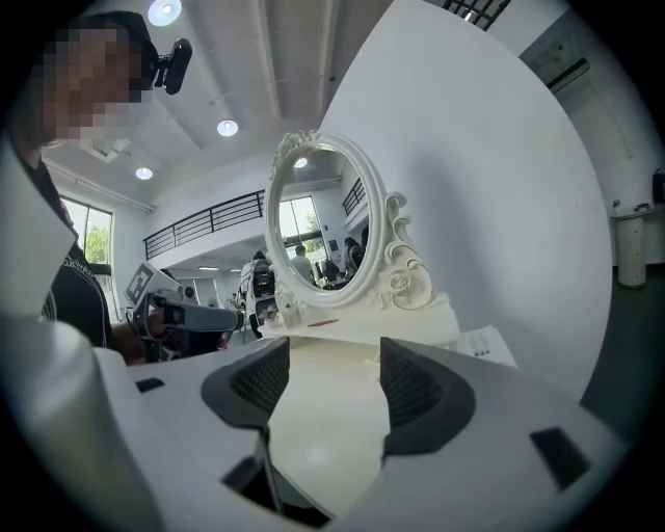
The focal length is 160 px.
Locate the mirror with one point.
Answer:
(317, 234)

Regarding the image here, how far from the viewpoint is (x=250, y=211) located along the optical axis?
3949 millimetres

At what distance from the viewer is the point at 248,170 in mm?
3949

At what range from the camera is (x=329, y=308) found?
54.1 centimetres

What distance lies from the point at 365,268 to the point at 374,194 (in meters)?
0.205

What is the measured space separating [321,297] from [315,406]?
34.3 centimetres

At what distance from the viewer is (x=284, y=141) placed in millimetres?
526

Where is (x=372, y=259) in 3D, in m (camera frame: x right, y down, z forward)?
(0.109, -0.014, 0.422)

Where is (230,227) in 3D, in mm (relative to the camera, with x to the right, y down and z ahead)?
(-2860, -1043, 3838)

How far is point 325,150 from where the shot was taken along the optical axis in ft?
1.634

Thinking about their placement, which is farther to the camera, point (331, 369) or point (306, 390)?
point (331, 369)

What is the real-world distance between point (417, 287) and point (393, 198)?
0.237 meters

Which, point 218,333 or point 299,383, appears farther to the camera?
point 299,383

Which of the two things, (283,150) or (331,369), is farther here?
(283,150)

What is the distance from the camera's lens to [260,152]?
3.870 meters

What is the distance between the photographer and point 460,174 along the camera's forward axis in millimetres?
373

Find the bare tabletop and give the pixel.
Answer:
[327, 417]

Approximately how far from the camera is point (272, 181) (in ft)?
2.042

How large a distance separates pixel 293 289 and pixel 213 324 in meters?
0.477
